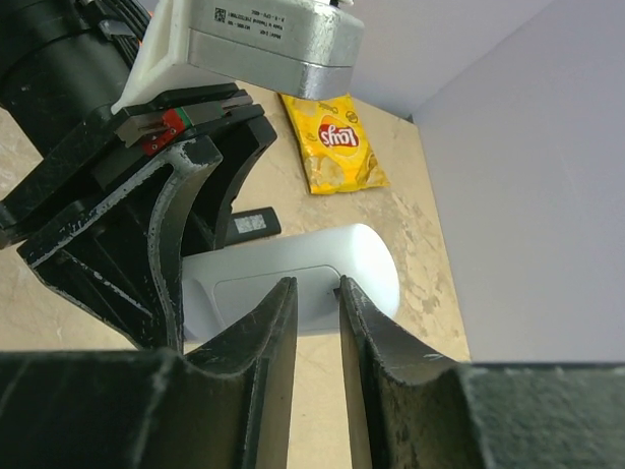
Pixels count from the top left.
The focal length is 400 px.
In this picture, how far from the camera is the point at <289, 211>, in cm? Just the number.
56.9
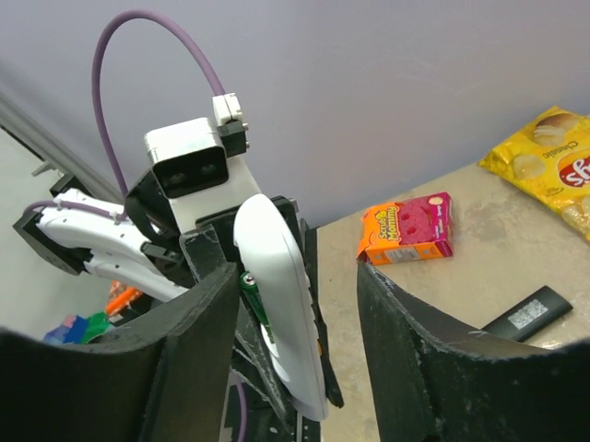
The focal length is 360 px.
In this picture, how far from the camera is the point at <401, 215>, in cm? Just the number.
60.6
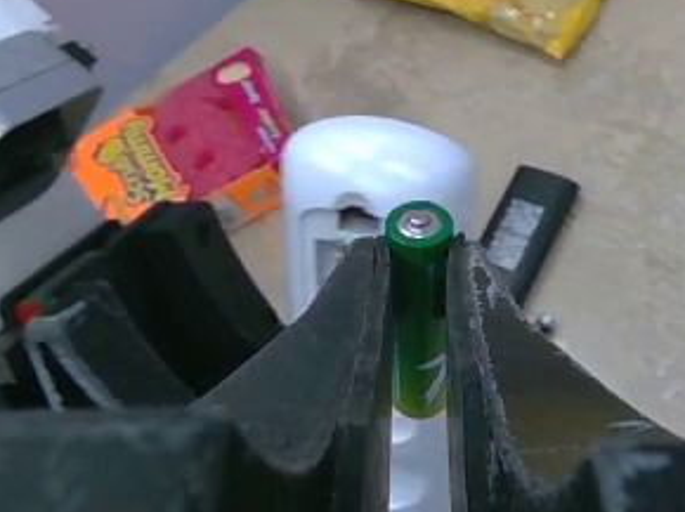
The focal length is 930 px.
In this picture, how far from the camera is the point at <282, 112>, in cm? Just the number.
58.7
